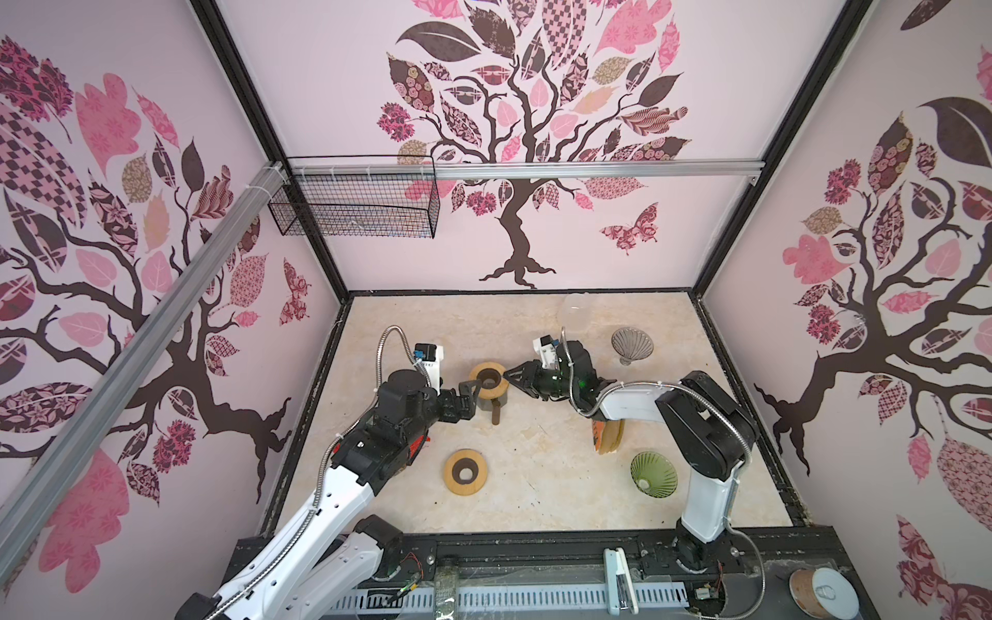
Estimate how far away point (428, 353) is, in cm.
64.7
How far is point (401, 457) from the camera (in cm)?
55.2
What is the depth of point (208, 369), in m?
0.708
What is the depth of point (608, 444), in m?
0.885
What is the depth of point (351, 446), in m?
0.528
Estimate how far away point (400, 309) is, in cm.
119.4
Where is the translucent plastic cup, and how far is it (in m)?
(576, 310), 1.153 m
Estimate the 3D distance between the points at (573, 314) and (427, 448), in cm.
57.7
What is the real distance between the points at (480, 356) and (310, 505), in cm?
64.2
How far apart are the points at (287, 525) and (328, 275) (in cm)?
85.3
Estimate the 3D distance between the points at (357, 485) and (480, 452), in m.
0.437
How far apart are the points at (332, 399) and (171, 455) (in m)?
0.369
